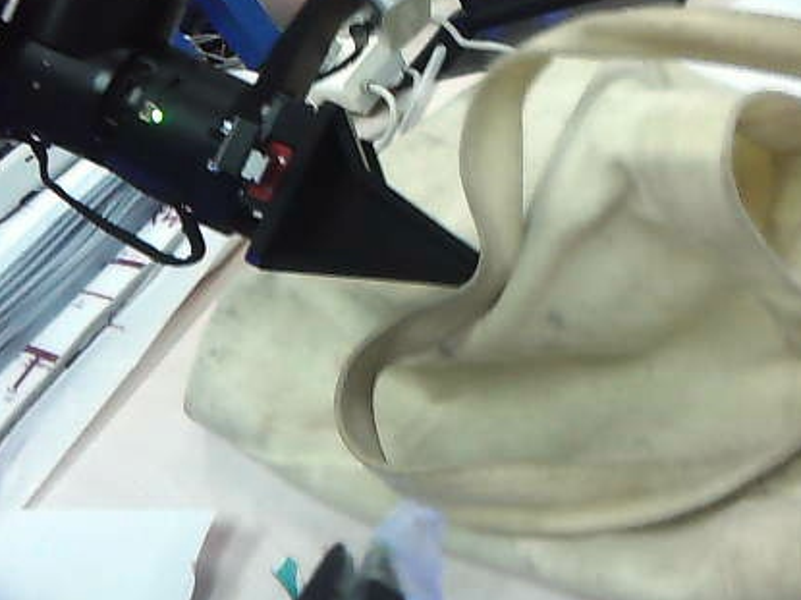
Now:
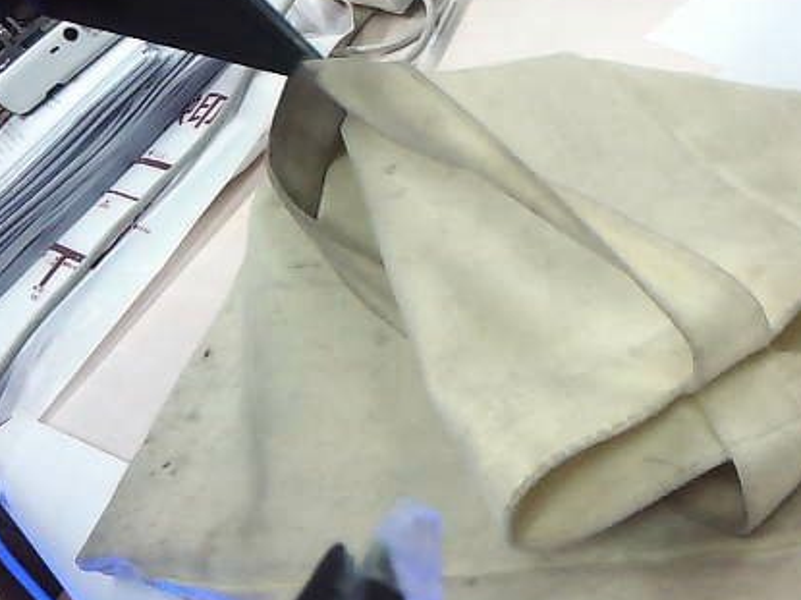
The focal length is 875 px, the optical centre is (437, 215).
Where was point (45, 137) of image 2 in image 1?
[19, 243]
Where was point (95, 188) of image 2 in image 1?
[69, 289]
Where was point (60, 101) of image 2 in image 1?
[34, 207]
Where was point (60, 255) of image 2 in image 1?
[34, 357]
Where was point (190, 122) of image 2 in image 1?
[163, 222]
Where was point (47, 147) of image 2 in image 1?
[22, 251]
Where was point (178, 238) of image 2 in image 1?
[153, 334]
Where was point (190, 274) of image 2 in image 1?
[165, 369]
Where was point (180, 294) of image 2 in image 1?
[156, 388]
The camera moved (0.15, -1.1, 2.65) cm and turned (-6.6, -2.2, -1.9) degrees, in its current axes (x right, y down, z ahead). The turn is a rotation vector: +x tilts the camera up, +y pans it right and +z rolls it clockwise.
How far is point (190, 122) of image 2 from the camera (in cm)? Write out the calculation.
Match in image 1: (163, 222)
Lens distortion: small
With the camera's turn undone = (163, 222) rotated by (6.6, 2.2, 1.9) degrees = (199, 113)
Parallax in x = 199 − 190 = 9 px, too small to triangulate
Depth by eye ≈ 70.4 cm
